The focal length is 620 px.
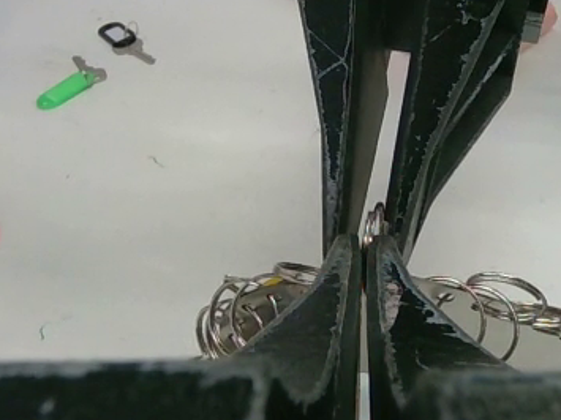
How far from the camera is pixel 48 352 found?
1.102ft

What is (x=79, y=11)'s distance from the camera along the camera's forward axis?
60.8 centimetres

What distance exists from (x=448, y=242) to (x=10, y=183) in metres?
0.29

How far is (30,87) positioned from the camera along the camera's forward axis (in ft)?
1.71

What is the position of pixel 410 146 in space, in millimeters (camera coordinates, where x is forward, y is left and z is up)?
(145, -31, 15)

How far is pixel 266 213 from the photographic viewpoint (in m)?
0.38

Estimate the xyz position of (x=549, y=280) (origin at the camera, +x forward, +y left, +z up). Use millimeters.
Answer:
(315, -143, -38)

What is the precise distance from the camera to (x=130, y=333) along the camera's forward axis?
0.34 metres

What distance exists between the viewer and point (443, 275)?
1.067ft

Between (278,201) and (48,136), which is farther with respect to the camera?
(48,136)

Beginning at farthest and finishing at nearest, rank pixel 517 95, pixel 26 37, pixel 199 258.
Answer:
1. pixel 26 37
2. pixel 517 95
3. pixel 199 258

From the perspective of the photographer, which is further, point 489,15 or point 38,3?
point 38,3

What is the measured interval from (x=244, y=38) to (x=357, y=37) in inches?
16.12

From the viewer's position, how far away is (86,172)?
1.426 ft

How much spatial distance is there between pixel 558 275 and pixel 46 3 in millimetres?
543

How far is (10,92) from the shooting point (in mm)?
519

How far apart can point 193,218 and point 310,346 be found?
30.9cm

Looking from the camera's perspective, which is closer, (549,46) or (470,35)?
(470,35)

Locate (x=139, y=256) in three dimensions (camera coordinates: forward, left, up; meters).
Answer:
(0.373, 0.079, -0.026)

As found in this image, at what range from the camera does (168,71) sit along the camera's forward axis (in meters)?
0.51

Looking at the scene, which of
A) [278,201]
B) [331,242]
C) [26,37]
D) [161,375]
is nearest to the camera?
[161,375]

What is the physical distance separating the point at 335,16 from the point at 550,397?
123 mm

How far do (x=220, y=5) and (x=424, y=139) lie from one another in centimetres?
48.2
